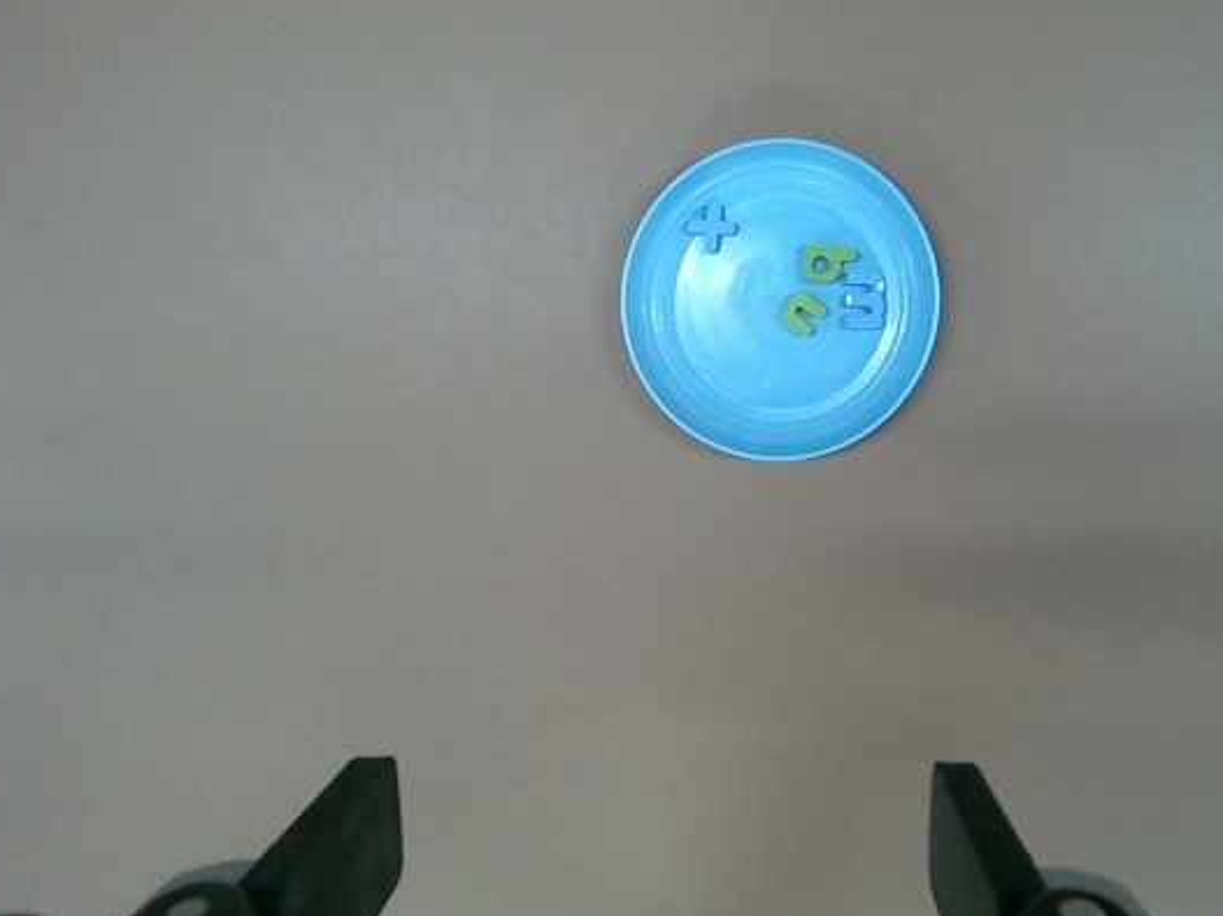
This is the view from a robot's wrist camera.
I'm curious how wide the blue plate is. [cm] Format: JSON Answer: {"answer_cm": 19.9}
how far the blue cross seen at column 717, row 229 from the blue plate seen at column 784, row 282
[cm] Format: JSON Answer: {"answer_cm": 5.5}
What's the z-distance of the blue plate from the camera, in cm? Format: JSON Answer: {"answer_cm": 58.0}
